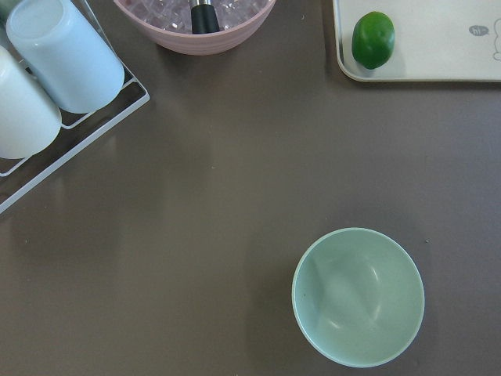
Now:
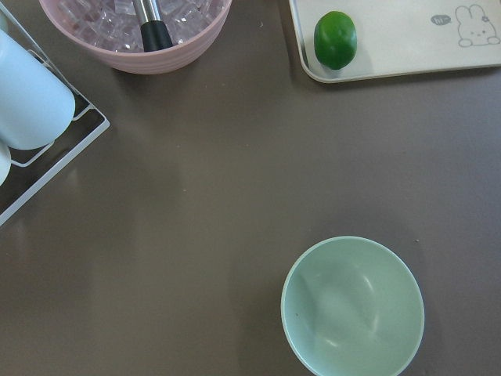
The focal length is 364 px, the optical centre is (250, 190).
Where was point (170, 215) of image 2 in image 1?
[197, 190]
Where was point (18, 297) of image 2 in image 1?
[52, 247]
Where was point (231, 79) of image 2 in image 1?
[268, 67]
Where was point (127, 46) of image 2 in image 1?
[175, 25]
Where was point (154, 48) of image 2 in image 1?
[202, 31]
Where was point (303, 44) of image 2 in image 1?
[341, 40]
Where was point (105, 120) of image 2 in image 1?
[146, 93]
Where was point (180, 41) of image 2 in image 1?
[226, 26]
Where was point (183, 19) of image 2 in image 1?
[231, 5]
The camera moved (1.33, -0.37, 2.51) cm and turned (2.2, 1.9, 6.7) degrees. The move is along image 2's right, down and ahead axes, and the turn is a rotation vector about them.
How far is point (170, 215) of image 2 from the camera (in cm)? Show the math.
Same point in image 1: (197, 190)
Lens distortion: small
Corrected for the turn = (197, 190) rotated by (-2.2, -1.9, -6.7) degrees = (186, 211)
Shift in x = 186 - 170 = 16 px
Pixels from centre = 186 - 250 = -64 px
Depth = (focal length * move right - pixels from centre * move ahead) / shift = (364 * 1.33 - (-64) * 2.51) / 16 = (484.12 - (-160.64)) / 16 = 644.76 / 16 = 40.3 cm
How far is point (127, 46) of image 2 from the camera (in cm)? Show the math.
Same point in image 1: (175, 25)
Lens distortion: small
Corrected for the turn = (175, 25) rotated by (-2.2, -1.9, -6.7) degrees = (146, 51)
Shift in x = 146 - 127 = 19 px
Pixels from centre = 146 - 250 = -104 px
Depth = (focal length * move right - pixels from centre * move ahead) / shift = (364 * 1.33 - (-104) * 2.51) / 19 = (484.12 - (-261.04)) / 19 = 745.16 / 19 = 39.2 cm
